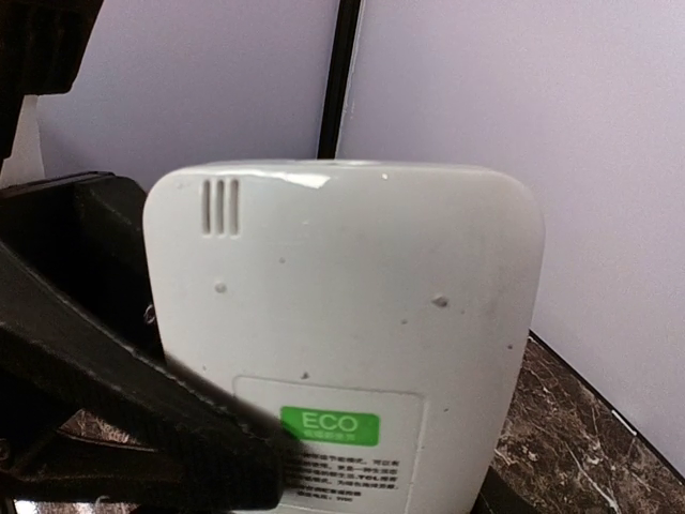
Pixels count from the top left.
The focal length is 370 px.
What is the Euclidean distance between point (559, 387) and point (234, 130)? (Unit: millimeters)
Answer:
703 millimeters
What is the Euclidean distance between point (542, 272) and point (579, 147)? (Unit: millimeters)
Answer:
200 millimeters
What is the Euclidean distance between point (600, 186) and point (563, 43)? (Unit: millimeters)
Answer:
198 millimeters
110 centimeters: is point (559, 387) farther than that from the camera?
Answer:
no
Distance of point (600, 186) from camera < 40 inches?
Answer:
yes
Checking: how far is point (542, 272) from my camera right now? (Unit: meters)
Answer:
0.503 meters
